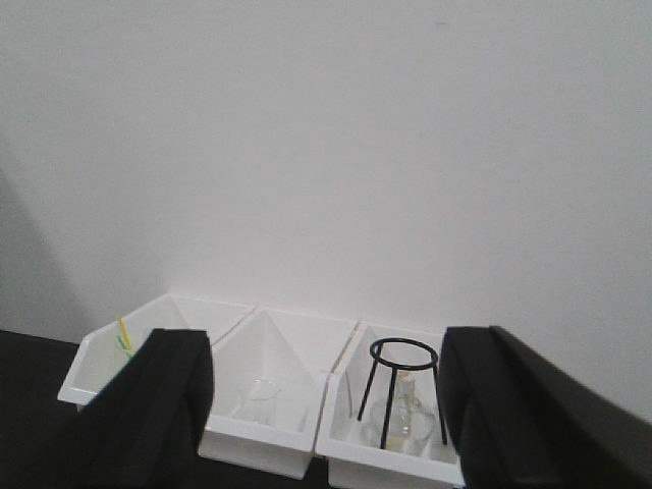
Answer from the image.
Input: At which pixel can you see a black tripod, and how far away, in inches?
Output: x=389, y=409, 22.0 inches
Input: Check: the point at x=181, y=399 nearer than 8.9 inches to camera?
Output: Yes
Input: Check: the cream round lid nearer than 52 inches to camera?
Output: There isn't a cream round lid in this view.
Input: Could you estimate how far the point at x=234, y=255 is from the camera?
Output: Roughly 30.1 inches
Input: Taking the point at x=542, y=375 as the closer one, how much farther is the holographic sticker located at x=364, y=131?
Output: I'd need a view that shows the holographic sticker, and this one doesn't.
